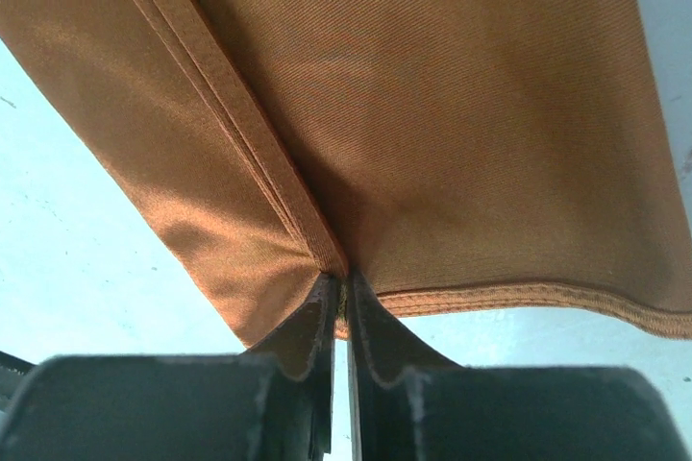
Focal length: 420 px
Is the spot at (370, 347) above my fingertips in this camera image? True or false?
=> false
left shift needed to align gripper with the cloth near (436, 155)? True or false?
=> false
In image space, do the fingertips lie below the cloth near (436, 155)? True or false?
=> true
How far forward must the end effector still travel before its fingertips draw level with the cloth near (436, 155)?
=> 7 mm
